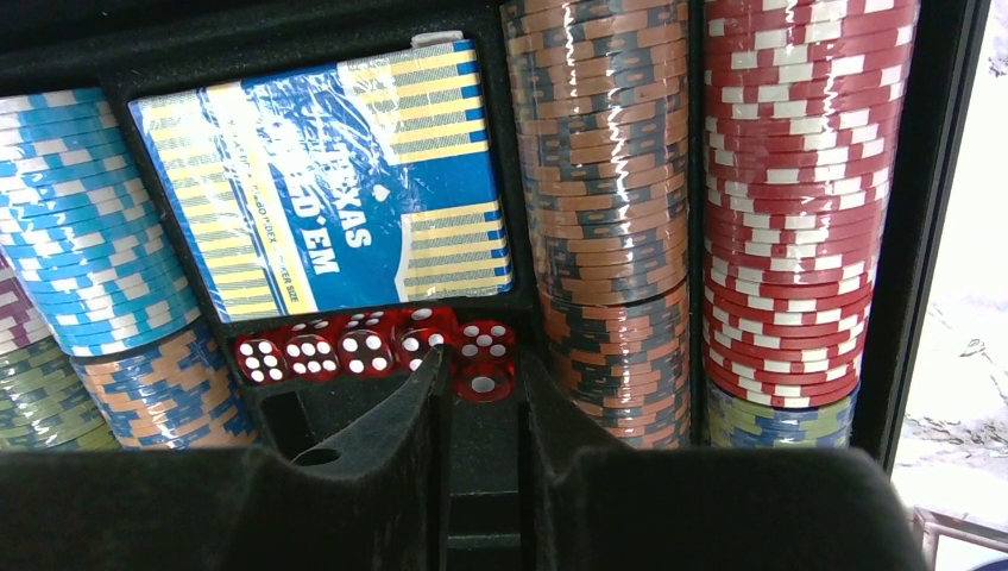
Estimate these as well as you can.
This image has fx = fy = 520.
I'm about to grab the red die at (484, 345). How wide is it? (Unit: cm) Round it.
Roughly 1 centimeter.

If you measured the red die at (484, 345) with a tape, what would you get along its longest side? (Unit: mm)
close to 17 millimeters

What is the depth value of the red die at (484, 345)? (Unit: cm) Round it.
It's 15 centimeters away.

